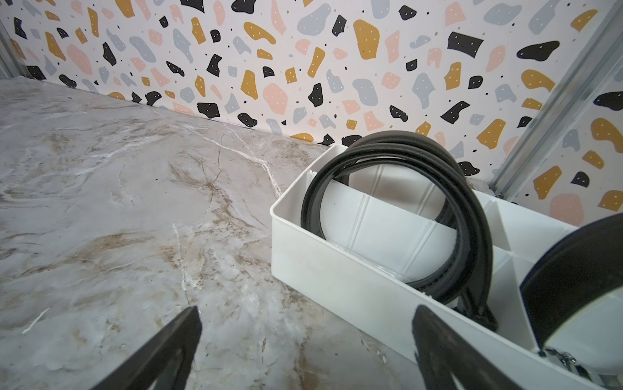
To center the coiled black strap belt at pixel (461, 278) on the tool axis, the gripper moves 116 mm right and 39 mm down.
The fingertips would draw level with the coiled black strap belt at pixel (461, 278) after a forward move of 59 mm.
